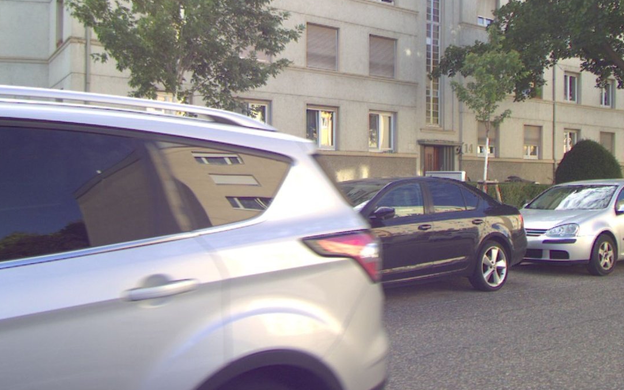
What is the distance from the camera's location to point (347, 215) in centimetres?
237

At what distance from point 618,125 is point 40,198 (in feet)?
127

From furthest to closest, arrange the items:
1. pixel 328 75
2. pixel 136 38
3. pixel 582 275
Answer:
pixel 328 75, pixel 136 38, pixel 582 275

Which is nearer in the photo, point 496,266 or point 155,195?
point 155,195

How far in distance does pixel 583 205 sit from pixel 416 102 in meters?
16.7

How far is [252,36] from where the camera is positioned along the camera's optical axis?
10449 millimetres

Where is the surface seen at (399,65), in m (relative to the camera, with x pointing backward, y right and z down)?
(-24.54, 3.71, -5.34)

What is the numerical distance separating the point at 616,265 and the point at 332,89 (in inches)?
565

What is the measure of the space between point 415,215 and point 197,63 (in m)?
9.23

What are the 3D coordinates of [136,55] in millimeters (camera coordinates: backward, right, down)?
(-9880, -3154, -2421)

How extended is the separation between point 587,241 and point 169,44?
24.0ft

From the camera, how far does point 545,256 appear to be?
9.07m

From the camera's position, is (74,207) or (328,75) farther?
(328,75)

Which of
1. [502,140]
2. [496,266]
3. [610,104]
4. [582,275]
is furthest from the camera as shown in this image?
[610,104]

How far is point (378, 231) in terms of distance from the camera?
242cm

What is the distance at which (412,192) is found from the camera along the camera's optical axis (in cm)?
271

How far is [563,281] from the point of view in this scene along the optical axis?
25.8 feet

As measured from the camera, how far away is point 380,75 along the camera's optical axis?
23.9 metres

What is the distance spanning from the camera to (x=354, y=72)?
23026mm

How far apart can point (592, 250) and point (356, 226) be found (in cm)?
787

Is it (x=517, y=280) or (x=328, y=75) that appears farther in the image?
(x=328, y=75)

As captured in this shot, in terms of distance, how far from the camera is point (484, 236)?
25.0 feet

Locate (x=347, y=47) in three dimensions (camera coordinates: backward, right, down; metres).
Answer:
(-22.81, 1.40, -5.73)
